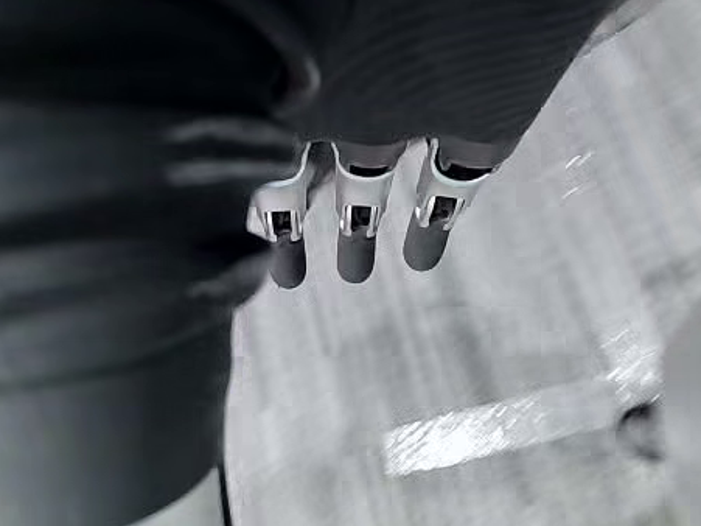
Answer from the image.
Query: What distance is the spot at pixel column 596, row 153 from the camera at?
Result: 58.0 centimetres from the camera.
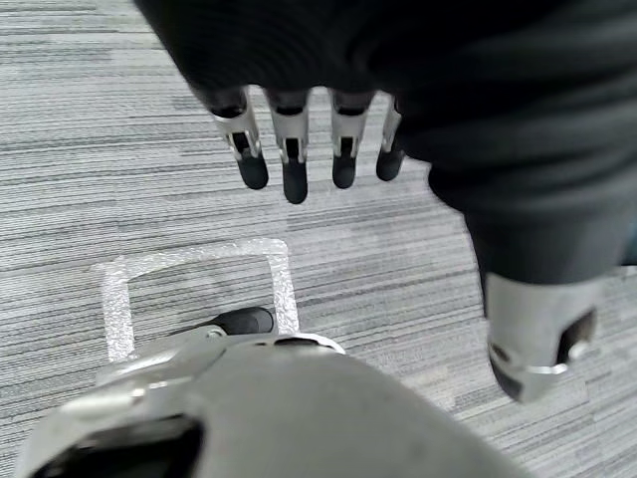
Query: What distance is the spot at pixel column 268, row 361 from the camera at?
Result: 12.3 centimetres from the camera.
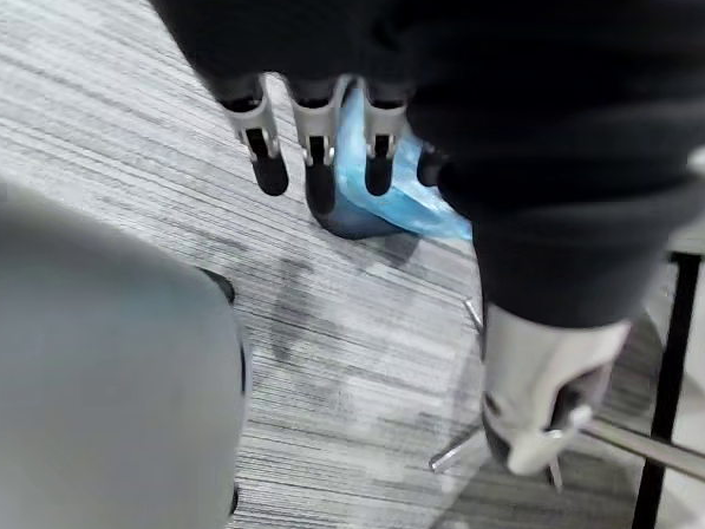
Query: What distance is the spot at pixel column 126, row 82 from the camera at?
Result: 50.4 centimetres from the camera.
